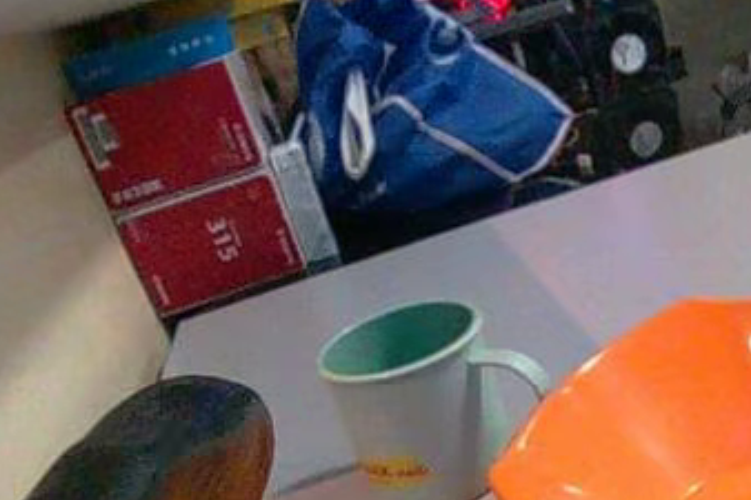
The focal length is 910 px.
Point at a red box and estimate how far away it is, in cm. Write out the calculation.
Pixel: (201, 247)
Opposite edges: (137, 268), (287, 218)
Apparent size = √((287 − 137)² + (268 − 218)²) = 158 px
Real size ≈ 14.5 cm
Distance from the camera = focal length × real size ÷ apparent size = 910 × 14.5 ÷ 158 = 83.5 cm
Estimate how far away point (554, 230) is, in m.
0.765
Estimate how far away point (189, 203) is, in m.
0.826
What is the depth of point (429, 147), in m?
0.899
